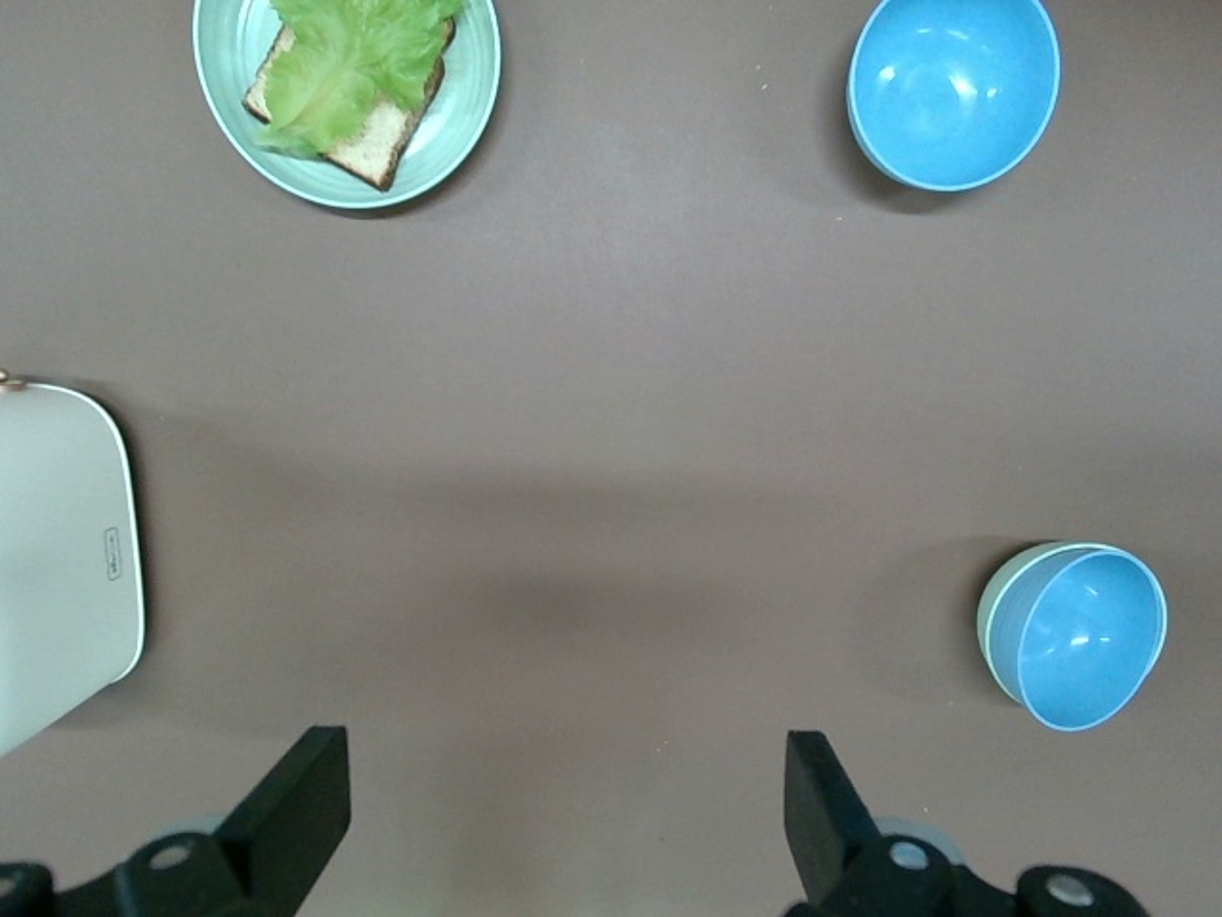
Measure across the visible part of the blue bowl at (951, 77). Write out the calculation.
True size ≈ 13.3 cm
Edge pixels: (848, 95), (1056, 95)
Size in pixels = 1056 − 848 = 208 px
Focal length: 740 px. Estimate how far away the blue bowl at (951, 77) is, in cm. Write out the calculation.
Distance from the camera = focal length × true size ÷ size in pixels = 740 × 13.3 ÷ 208 = 47.3 cm
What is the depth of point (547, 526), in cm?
56.9
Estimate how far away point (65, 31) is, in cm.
49.9
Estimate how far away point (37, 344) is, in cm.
53.6
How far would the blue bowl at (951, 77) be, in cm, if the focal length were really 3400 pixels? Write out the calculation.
Distance from the camera = focal length × true size ÷ size in pixels = 3400 × 13.3 ÷ 208 = 217.4 cm
